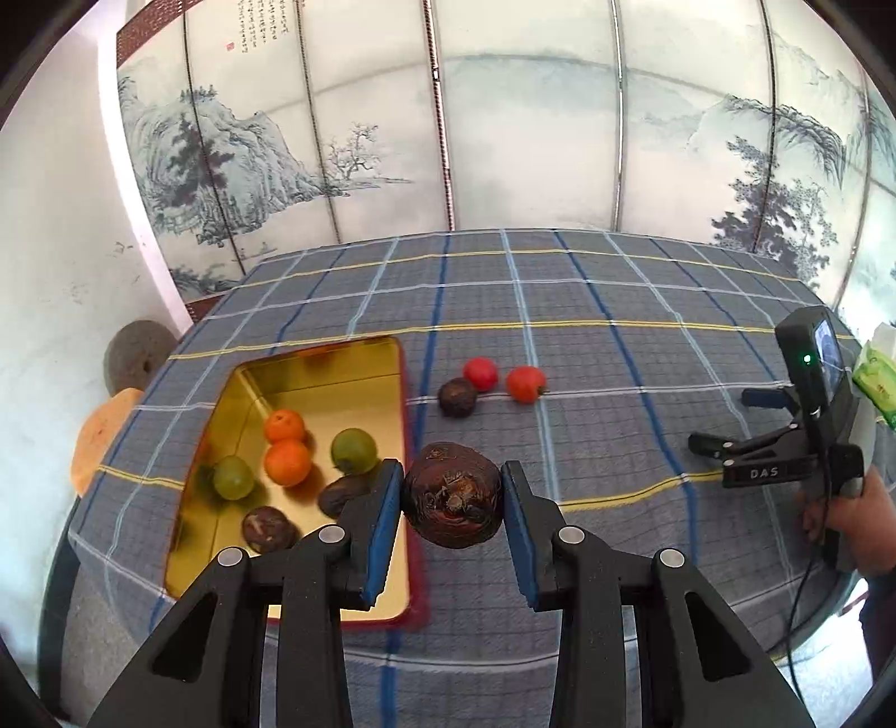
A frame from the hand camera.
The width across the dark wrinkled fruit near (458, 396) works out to 3.3 cm.
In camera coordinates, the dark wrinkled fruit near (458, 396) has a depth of 28.2 cm.
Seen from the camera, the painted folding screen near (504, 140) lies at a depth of 75.2 cm.
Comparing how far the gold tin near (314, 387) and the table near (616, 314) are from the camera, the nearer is the gold tin.
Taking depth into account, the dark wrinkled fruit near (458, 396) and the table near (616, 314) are 24.5 cm apart.
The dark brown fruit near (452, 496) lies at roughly 10.1 cm from the camera.
